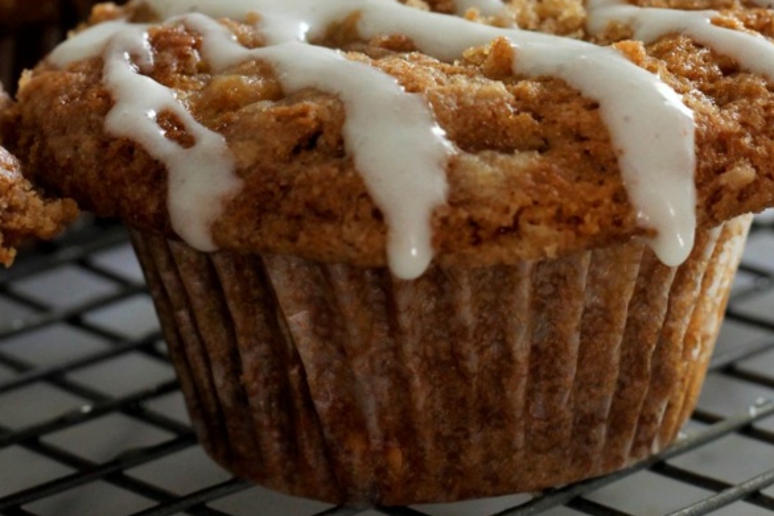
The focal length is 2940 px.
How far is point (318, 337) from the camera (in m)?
0.312
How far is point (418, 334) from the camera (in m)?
0.309
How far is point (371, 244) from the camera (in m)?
0.294
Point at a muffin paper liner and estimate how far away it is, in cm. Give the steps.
Position in the image: (441, 367)
Opposite edges: (181, 372), (711, 351)
Size in the image = sqrt((711 - 181)**2 + (372 - 351)**2) = 530 px
Actual size ~ 5.7 cm
Distance from the camera = focal length * actual size / size in the image = 2940 * 5.7 / 530 = 31.6 cm
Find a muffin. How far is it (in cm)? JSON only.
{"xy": [452, 189], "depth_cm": 29.4}
